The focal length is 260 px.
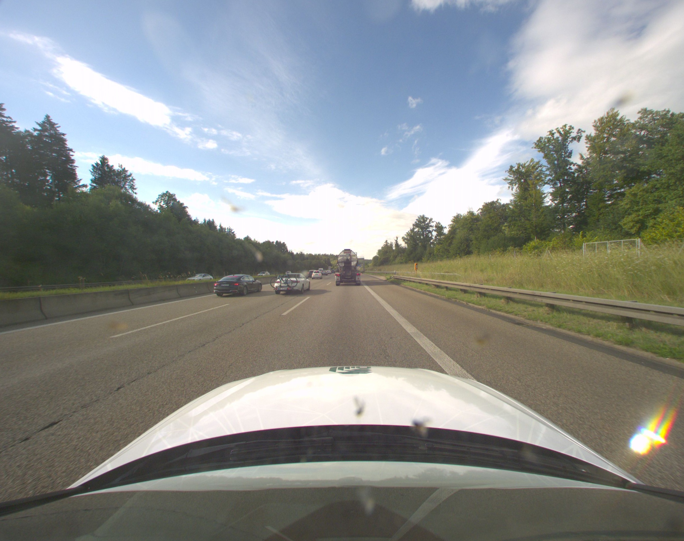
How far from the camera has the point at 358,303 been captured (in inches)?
444

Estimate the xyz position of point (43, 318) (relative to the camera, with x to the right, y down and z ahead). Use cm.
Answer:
(-1051, 170, 886)

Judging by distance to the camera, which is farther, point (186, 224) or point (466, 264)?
point (186, 224)

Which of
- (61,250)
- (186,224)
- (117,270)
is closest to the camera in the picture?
(61,250)

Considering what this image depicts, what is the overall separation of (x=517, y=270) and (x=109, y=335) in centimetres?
1857

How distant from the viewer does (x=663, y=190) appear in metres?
27.0

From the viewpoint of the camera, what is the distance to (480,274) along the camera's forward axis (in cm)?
1778

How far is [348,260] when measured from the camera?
2497cm

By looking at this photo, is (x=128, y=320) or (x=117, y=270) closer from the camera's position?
(x=128, y=320)

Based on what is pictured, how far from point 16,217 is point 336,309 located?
43918 millimetres

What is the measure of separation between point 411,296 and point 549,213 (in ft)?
184

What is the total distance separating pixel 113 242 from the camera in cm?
3463

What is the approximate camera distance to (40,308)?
29.4ft

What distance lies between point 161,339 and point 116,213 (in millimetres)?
41337

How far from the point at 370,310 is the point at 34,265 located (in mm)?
39954

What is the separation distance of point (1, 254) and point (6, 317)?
32.1 metres

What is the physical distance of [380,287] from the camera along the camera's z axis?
68.8ft

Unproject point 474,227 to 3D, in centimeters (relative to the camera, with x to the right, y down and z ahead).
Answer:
(3475, -1105, 6961)

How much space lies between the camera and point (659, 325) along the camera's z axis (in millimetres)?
5276

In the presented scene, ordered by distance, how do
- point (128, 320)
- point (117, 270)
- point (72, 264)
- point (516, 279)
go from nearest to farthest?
point (128, 320) < point (516, 279) < point (72, 264) < point (117, 270)

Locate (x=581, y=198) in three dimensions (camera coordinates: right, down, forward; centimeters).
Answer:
(4707, -1394, 5126)

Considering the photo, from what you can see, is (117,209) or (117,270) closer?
(117,209)

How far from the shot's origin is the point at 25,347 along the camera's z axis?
18.1 feet
